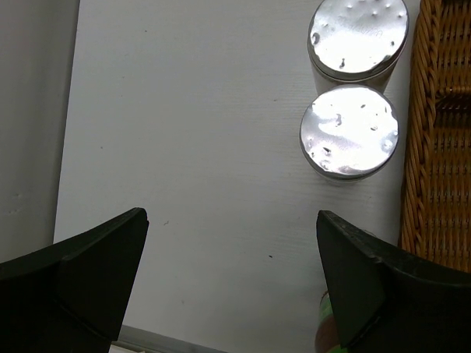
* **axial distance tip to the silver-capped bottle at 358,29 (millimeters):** 106
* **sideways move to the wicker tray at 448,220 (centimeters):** right 20.1
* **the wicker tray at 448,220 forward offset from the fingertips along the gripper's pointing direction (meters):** 0.074
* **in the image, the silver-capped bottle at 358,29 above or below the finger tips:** above
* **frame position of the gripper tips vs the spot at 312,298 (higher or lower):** higher
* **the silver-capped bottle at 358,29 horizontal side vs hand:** right
